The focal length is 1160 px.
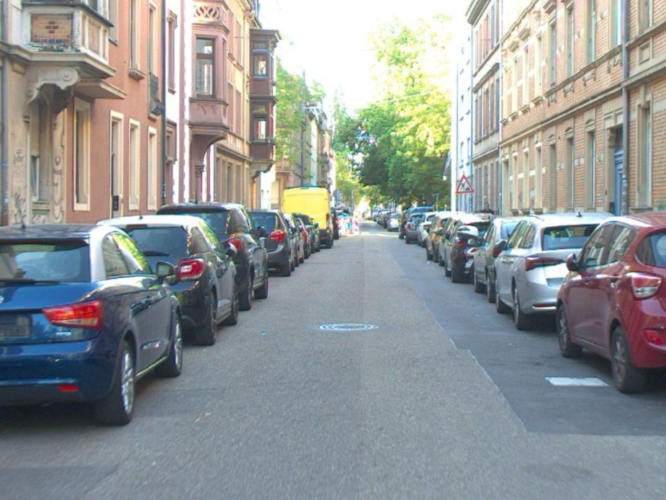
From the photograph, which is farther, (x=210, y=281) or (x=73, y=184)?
(x=73, y=184)

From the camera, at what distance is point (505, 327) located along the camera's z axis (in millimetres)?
15338

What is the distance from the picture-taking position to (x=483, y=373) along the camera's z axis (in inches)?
429

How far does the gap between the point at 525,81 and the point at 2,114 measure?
26536 mm

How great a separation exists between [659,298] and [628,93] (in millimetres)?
16907

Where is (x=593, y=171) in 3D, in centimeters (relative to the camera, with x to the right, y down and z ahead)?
(701, -201, 3085)

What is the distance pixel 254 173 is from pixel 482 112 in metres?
12.5

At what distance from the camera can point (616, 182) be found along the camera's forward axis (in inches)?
1111

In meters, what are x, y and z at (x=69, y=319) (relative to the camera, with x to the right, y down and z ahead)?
(-1.80, 0.45, 8.11)

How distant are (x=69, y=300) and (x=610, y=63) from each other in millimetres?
21822

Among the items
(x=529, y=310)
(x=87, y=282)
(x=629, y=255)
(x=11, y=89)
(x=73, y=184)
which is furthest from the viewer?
(x=73, y=184)

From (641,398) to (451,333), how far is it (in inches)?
195

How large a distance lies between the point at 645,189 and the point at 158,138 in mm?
15435

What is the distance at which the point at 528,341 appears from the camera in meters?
13.5

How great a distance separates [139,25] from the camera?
31.4 m

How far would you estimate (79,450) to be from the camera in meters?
7.56

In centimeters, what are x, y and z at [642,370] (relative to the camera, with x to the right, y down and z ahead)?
(263, 98, 978)

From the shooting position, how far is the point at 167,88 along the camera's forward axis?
36084mm

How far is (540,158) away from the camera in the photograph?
1566 inches

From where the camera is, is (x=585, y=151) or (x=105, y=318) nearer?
(x=105, y=318)

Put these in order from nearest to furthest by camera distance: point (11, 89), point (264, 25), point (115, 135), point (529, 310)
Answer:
point (529, 310), point (11, 89), point (115, 135), point (264, 25)

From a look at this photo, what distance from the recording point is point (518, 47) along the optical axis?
44.3m
